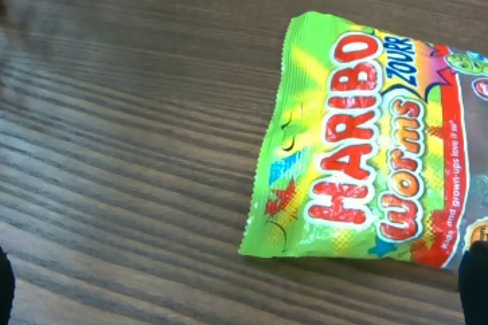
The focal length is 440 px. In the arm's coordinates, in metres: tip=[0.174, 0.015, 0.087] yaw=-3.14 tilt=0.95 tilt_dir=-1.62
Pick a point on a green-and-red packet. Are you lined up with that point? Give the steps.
Green-and-red packet: at (440, 148)
Spot straight below the gripper: (216, 305)
Offset right in the picture ≈ 0.091 m
Offset up in the picture ≈ 0.060 m
Picture right, in the arm's axes = (cos(yaw), sin(yaw)) = (cos(-3.14), sin(-3.14)) = (-1.000, -0.002)
Picture up, in the arm's axes = (-sin(yaw), cos(yaw)) = (0.002, -1.000)
Move = offset right * picture right + offset up * picture up = 0.091 * (-1.000, -0.002) + 0.060 * (0.002, -1.000) = (-0.091, -0.060) m
Target = tip + move = (0.174, 0.015) + (-0.091, -0.060) = (0.083, -0.045) m
Distance to move = sqrt((-0.091)^2 + (-0.060)^2) = 0.109 m
Lined up (within 0.02 m)? 0.109 >= 0.02, so no
